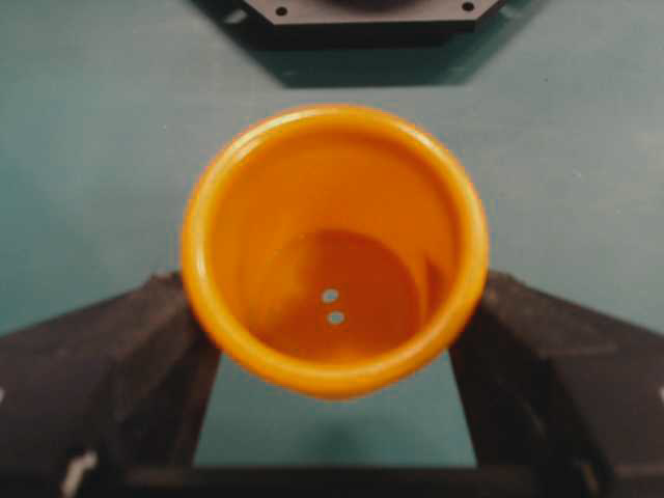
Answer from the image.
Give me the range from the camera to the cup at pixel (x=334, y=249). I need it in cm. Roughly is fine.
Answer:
Around 16 cm.
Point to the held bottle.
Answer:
I can't tell, because I don't see any held bottle.
